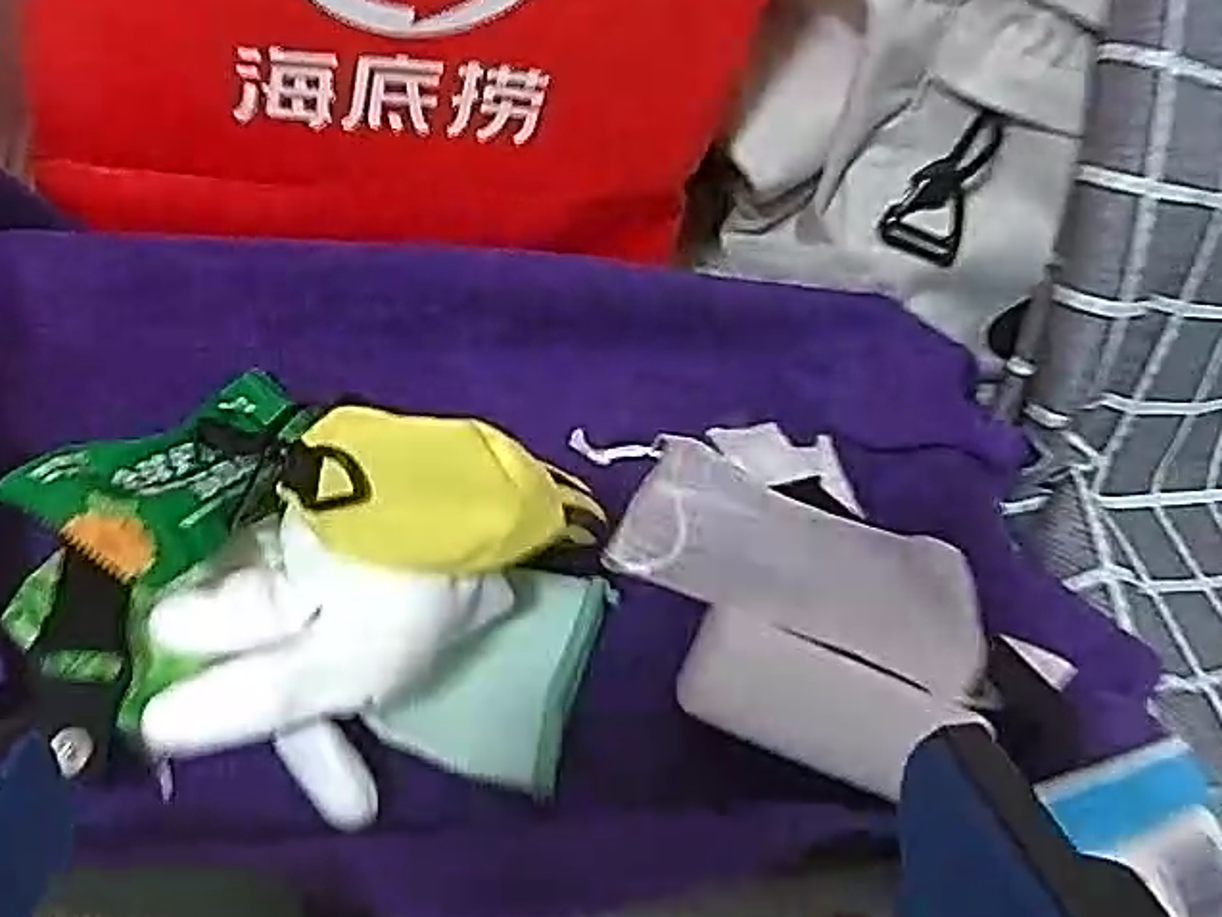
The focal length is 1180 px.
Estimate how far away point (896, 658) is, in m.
0.294
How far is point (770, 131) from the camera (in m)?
0.413
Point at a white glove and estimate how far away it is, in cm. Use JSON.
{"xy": [292, 641], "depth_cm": 27.1}
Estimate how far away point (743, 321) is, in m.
0.420
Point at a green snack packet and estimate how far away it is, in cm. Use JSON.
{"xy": [116, 495], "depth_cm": 29.5}
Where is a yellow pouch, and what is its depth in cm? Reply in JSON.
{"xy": [432, 505], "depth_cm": 26.8}
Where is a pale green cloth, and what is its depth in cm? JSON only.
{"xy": [501, 687], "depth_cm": 31.5}
